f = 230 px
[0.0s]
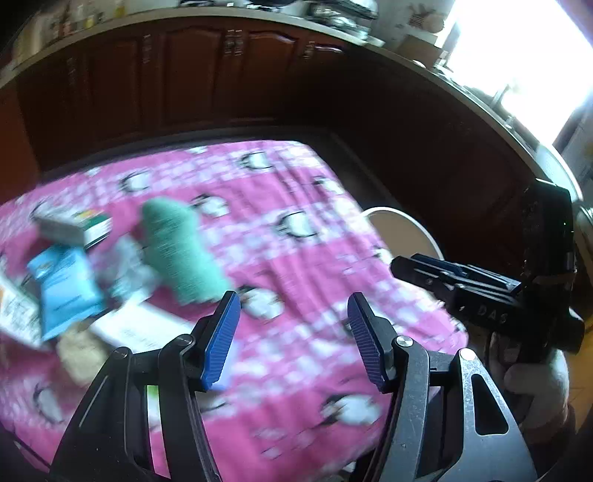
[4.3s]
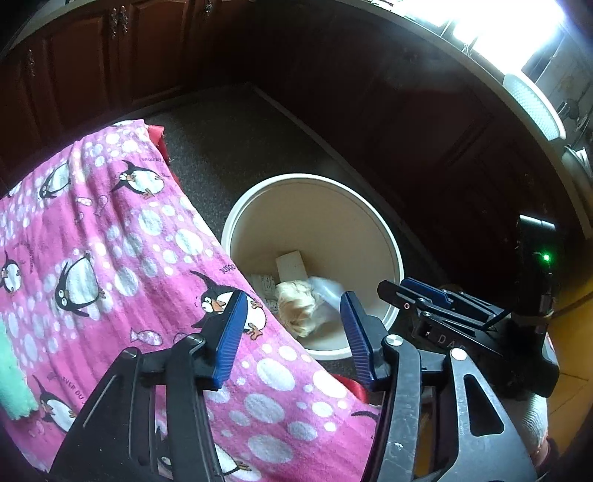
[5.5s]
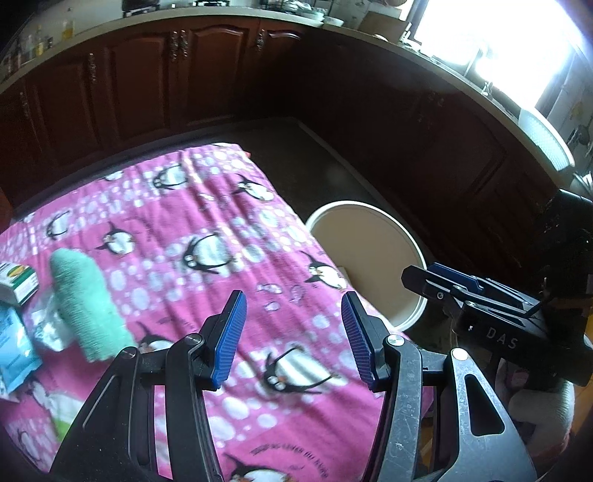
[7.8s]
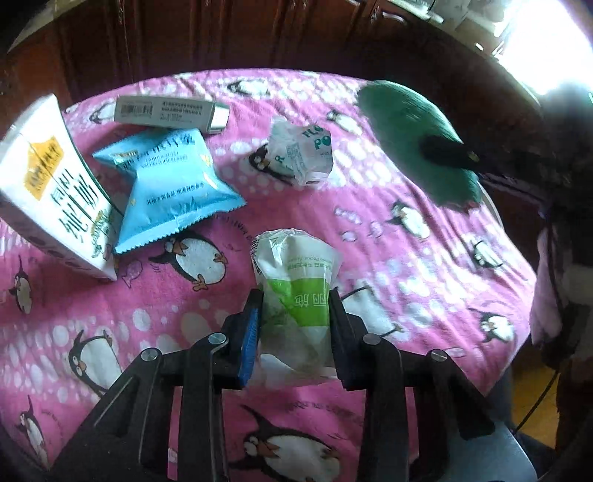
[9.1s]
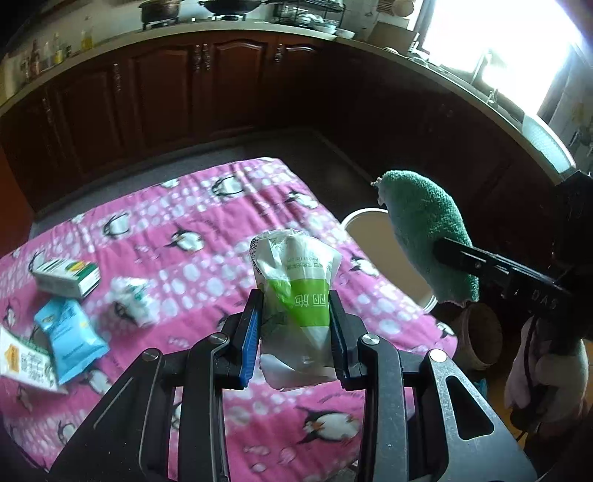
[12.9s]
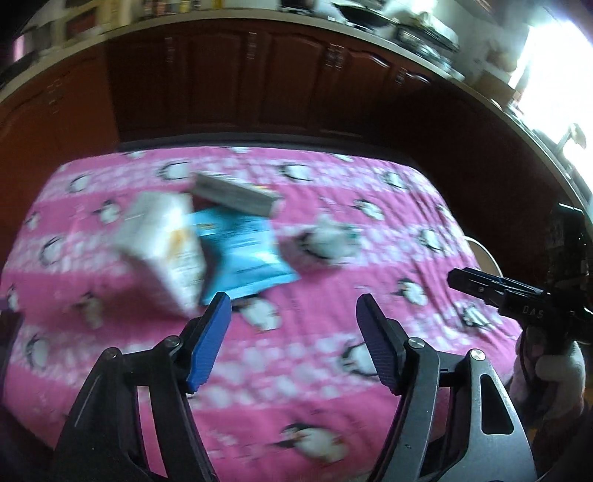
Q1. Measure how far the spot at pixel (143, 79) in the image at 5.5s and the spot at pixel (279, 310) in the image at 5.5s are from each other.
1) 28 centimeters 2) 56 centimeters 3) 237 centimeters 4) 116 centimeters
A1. 4

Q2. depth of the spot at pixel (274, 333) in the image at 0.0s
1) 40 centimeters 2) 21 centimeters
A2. 2

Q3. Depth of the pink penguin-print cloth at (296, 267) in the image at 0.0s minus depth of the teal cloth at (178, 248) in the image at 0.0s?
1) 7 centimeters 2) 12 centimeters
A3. 1

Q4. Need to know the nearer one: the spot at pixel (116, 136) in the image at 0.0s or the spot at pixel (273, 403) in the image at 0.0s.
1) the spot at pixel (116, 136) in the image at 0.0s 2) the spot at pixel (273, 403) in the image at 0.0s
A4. 2

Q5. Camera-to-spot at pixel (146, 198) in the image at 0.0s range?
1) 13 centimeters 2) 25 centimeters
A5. 2

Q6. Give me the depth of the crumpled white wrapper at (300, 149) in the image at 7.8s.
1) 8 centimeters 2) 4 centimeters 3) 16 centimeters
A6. 3

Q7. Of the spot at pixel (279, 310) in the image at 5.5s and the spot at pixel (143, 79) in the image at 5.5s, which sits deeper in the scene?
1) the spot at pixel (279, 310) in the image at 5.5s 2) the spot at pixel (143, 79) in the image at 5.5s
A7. 2

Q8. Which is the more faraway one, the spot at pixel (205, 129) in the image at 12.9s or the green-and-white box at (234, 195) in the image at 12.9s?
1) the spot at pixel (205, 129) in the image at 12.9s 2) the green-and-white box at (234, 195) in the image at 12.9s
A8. 1

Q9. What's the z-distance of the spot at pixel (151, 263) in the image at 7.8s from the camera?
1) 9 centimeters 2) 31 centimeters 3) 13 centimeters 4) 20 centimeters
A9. 3

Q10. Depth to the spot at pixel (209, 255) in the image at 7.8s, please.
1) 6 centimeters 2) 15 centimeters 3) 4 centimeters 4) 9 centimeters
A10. 2

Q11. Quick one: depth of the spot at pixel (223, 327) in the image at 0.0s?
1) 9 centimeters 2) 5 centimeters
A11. 1

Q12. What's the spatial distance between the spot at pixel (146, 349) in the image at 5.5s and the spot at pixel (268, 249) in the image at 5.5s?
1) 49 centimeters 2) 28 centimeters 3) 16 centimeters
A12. 3

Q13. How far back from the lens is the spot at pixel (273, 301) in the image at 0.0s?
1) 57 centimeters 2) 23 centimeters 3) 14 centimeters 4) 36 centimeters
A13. 2

